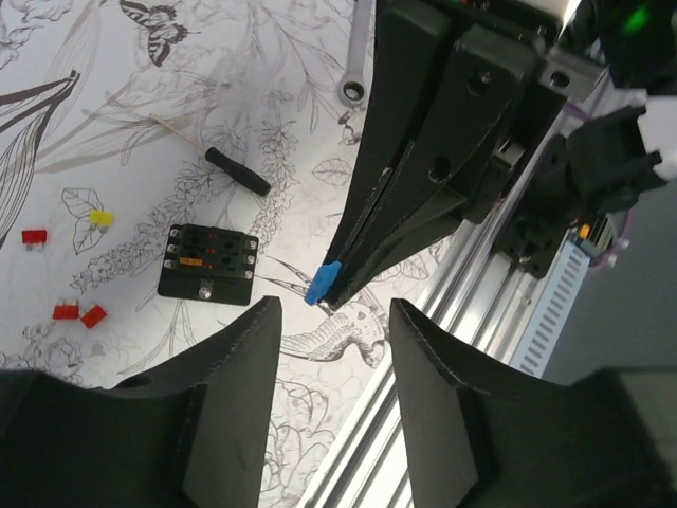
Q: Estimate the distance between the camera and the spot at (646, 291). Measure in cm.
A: About 51.6 cm.
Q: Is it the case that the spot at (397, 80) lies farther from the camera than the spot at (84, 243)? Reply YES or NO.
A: NO
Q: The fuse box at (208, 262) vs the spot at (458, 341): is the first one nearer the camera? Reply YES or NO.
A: NO
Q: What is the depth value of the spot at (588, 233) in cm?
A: I'd estimate 51.3 cm.
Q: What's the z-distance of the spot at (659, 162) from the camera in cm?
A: It's 35.2 cm away.
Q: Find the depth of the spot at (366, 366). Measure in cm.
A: I'd estimate 41.4 cm.
